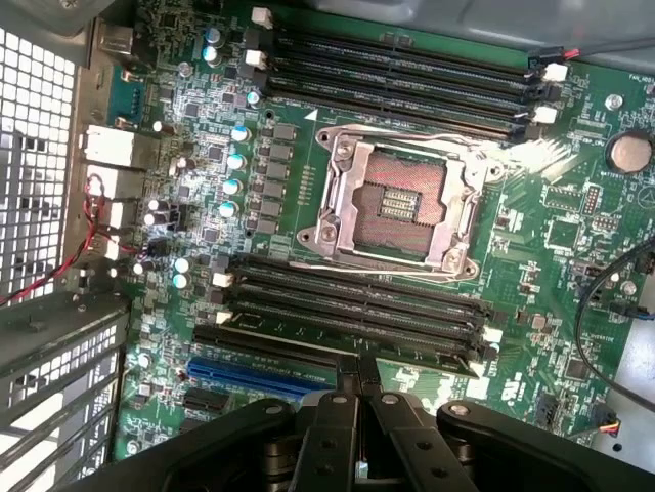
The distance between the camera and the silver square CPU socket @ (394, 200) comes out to 22.0 centimetres.
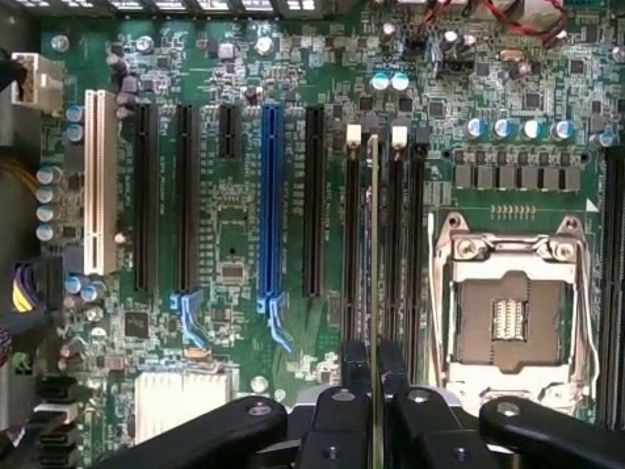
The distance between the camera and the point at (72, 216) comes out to 25.5 centimetres.
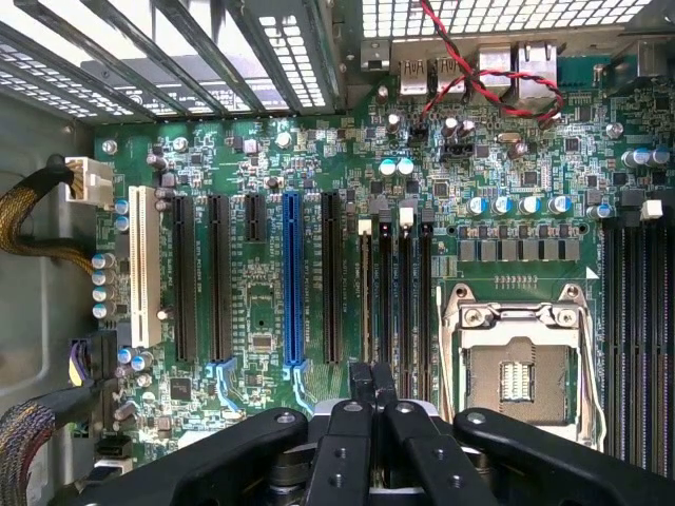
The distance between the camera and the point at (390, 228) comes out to 20.9 centimetres.
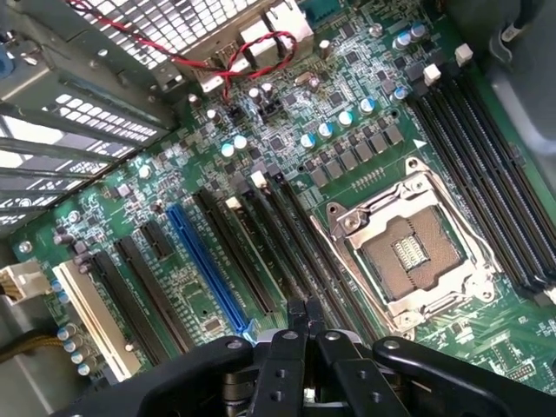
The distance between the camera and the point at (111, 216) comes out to 22.7 centimetres.
